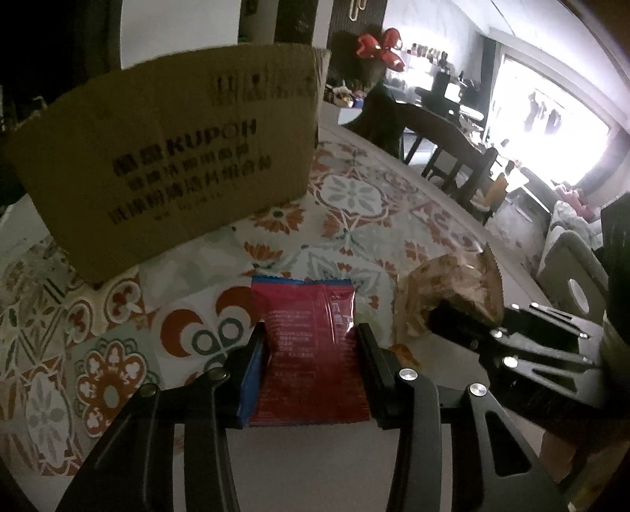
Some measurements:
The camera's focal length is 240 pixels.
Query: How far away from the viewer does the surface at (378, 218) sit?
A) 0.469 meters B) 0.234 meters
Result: B
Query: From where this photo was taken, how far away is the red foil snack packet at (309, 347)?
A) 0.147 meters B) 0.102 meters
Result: B
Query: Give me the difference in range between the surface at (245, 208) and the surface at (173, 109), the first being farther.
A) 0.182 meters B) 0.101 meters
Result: B
